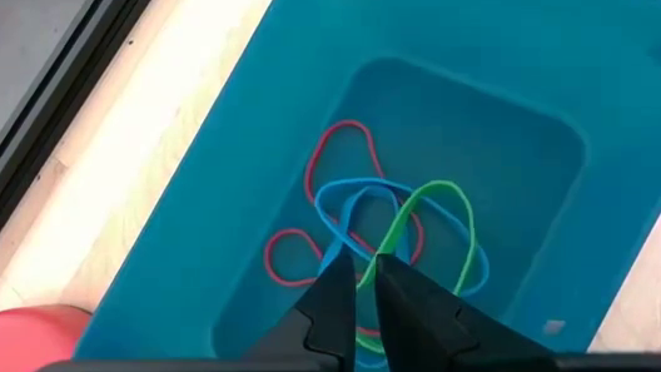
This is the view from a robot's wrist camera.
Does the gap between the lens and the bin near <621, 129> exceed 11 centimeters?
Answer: Yes
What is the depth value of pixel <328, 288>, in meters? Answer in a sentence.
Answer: The estimated depth of pixel <328, 288> from the camera is 0.082 meters.
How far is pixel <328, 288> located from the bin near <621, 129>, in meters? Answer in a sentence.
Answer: The straight-line distance between pixel <328, 288> and the bin near <621, 129> is 0.124 meters.
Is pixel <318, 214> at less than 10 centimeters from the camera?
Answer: No
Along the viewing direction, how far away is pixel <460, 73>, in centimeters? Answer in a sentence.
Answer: From where the picture was taken, pixel <460, 73> is about 17.7 centimeters away.
